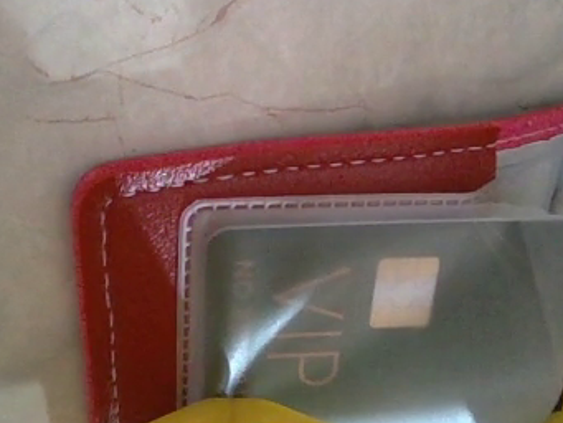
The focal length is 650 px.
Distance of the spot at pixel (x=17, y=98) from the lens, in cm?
Roughly 6.4 cm.
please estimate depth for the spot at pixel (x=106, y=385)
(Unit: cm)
8.3 cm or so.
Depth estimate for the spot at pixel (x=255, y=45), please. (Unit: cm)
About 7.6 cm from the camera.
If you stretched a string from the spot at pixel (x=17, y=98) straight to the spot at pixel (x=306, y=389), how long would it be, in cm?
roughly 5.3 cm
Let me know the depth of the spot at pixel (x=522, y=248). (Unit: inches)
About 3.6 in from the camera.
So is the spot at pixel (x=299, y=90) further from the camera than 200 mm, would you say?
nope
